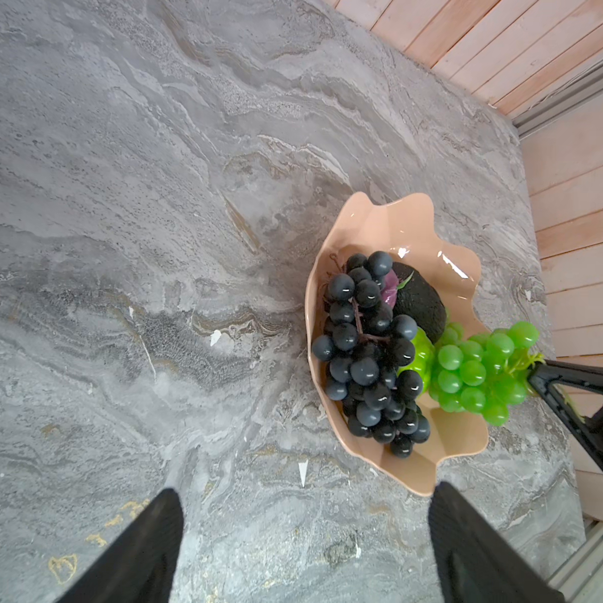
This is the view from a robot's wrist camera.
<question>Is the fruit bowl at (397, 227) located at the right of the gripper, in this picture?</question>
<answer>yes</answer>
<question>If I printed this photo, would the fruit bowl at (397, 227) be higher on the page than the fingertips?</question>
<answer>yes</answer>
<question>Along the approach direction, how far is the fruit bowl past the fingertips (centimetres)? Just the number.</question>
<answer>28.0</answer>
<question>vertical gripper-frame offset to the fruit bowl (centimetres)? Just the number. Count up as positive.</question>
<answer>0.4</answer>
